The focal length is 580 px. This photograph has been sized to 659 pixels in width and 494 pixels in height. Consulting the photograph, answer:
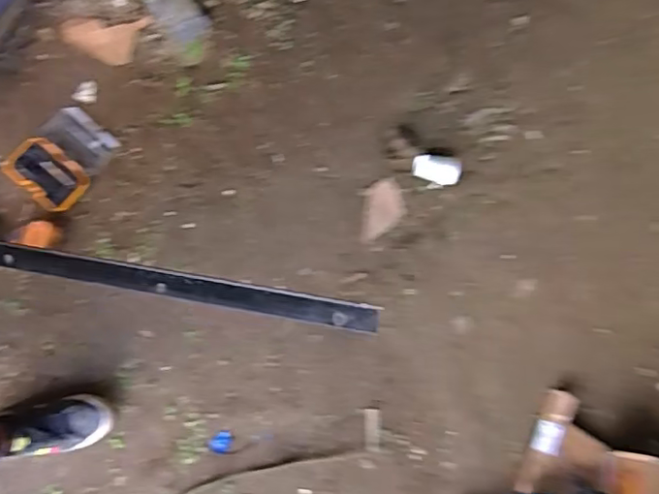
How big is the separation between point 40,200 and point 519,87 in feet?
3.868

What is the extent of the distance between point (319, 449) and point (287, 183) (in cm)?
59.3

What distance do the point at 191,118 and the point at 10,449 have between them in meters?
0.805

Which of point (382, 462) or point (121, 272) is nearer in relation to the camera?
point (121, 272)

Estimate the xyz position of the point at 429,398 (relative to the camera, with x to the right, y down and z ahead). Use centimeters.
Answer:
(21.1, 32.9, 135.1)

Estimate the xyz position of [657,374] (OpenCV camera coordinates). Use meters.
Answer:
(0.712, 0.275, 1.423)

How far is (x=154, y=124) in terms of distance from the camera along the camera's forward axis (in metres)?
1.339

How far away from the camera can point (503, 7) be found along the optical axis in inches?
60.16

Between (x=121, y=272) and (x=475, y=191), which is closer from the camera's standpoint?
(x=121, y=272)

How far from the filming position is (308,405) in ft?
4.285

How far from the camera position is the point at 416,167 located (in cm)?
142.5

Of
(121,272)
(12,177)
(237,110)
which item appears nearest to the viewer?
(121,272)

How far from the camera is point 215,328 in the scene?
50.88 inches

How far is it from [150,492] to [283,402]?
1.090 ft

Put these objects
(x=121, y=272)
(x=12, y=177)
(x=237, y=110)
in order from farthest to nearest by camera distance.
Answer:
(x=237, y=110) → (x=12, y=177) → (x=121, y=272)

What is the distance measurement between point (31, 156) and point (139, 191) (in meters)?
0.254

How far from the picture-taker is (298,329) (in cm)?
132.3

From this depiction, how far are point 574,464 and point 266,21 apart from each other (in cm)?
119.2

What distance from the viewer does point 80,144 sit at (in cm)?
127.4

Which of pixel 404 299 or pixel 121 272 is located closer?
pixel 121 272

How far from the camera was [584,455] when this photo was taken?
51.66 inches

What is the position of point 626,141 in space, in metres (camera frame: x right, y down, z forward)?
(0.688, -0.253, 1.463)

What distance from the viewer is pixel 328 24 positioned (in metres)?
1.413
